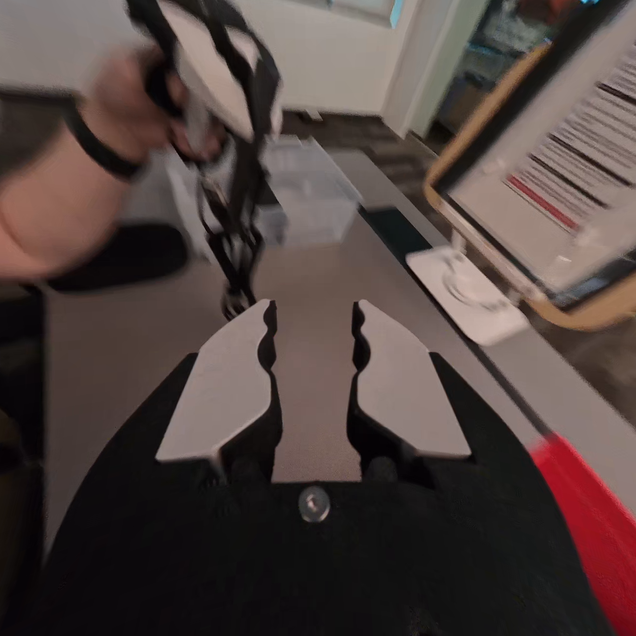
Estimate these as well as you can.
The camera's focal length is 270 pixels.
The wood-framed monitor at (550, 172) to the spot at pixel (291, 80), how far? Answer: That's roughly 3.00 metres.
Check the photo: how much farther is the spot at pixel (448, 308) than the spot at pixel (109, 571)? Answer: The spot at pixel (448, 308) sits 0.46 metres further back.
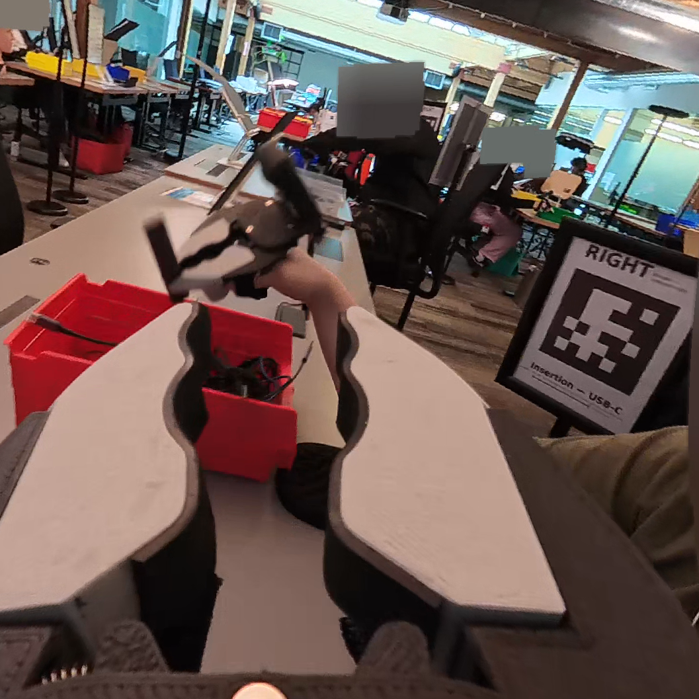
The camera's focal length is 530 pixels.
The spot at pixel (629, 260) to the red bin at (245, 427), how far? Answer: That's roughly 0.64 metres.
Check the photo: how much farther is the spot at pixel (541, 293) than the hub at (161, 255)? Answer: The spot at pixel (541, 293) sits 0.44 metres further back.
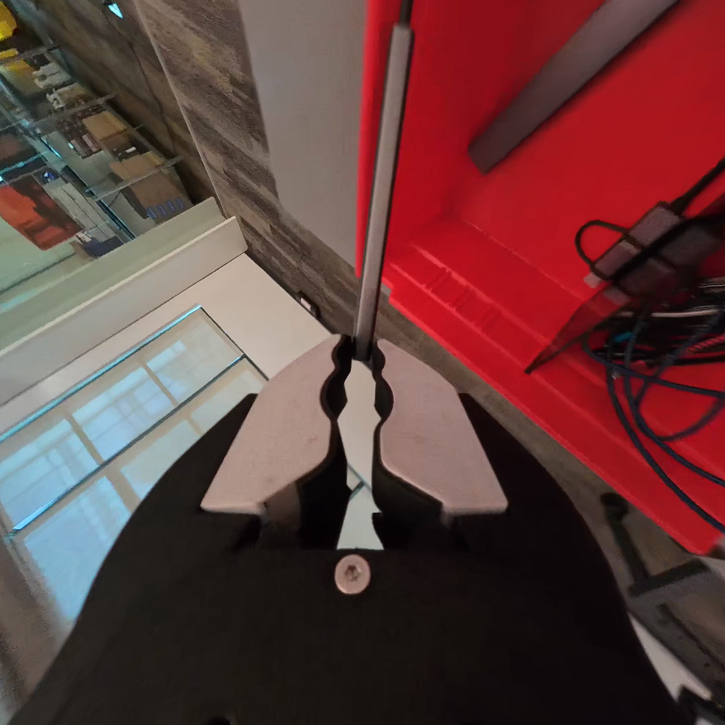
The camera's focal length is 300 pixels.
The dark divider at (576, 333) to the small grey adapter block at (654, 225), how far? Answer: That's roughly 0.07 metres.
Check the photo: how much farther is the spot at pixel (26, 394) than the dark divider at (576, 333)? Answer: The spot at pixel (26, 394) sits 2.31 metres further back.
